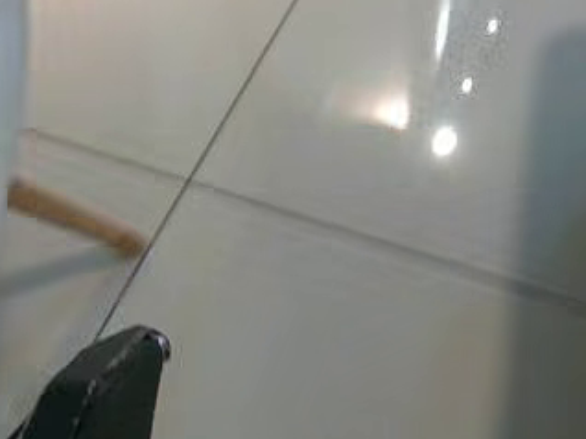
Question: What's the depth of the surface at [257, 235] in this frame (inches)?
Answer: 31.9

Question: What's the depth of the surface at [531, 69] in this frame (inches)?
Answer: 34.7

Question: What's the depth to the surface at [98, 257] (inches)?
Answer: 32.1

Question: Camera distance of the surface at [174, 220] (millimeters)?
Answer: 828

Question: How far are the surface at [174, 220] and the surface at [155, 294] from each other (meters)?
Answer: 0.087

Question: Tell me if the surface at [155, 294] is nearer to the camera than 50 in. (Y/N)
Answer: Y

